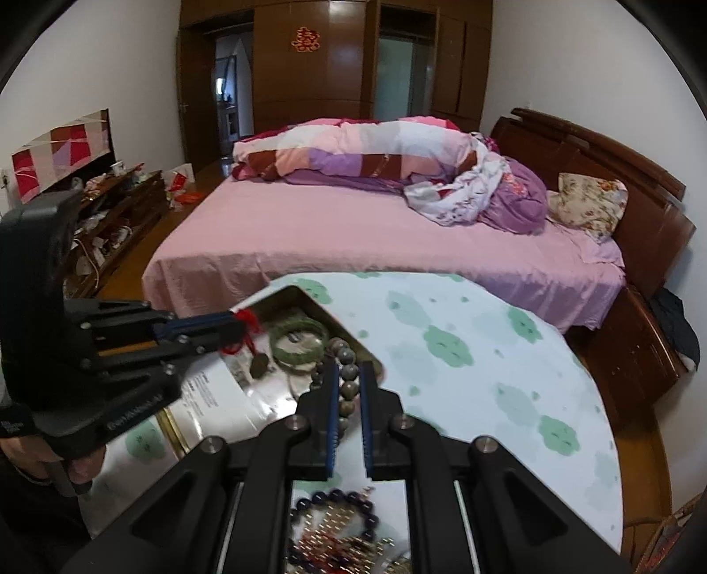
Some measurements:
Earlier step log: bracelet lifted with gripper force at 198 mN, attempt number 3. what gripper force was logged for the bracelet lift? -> The logged gripper force was 198 mN.
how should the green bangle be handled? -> Gently by the rim, without dropping it.
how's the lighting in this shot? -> Dim, soft indoor light.
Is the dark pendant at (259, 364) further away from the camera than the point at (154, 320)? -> Yes.
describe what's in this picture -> A gripper holds a beaded bracelet over a table with a tin and other jewelry on it, in a bedroom with a large bed behind.
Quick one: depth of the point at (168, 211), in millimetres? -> 1865 mm.
